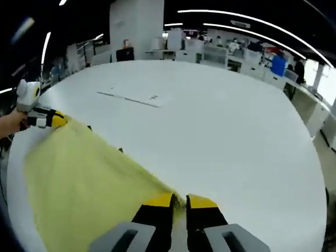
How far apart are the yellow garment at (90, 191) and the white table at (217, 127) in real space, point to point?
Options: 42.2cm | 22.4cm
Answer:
22.4cm
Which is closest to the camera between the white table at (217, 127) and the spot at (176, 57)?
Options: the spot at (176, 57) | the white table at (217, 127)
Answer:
the white table at (217, 127)
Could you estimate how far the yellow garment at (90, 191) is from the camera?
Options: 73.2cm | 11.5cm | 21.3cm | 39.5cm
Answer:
11.5cm
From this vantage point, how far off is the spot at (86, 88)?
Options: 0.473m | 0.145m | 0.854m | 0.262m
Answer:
0.473m
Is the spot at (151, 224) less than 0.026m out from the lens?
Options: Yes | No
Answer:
No
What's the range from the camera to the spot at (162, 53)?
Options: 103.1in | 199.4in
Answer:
103.1in
